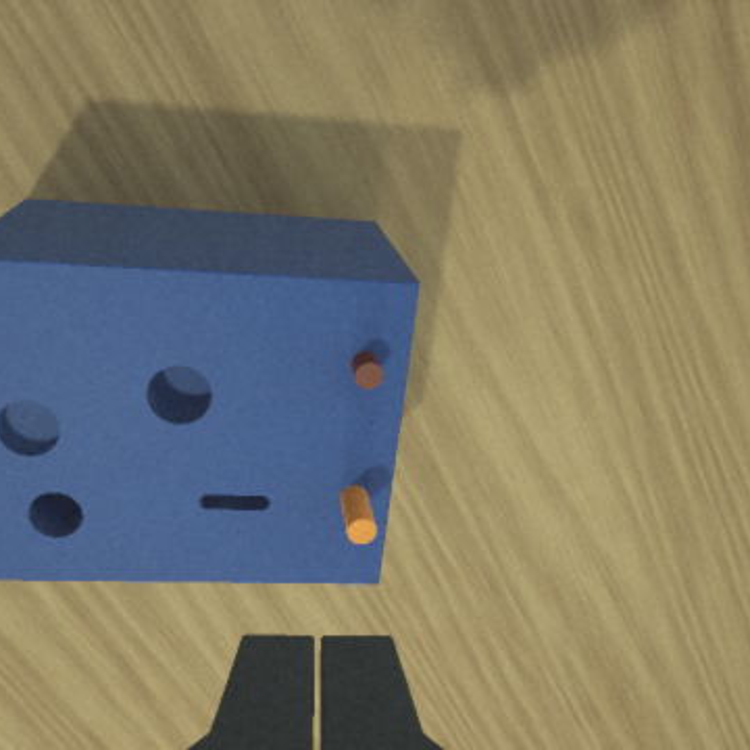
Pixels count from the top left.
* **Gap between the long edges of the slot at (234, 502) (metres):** 0.005
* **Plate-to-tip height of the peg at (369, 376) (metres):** 0.008
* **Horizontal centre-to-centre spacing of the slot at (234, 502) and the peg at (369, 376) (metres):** 0.056
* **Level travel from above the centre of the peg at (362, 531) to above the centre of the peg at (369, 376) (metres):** 0.042
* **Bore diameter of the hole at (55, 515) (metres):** 0.015
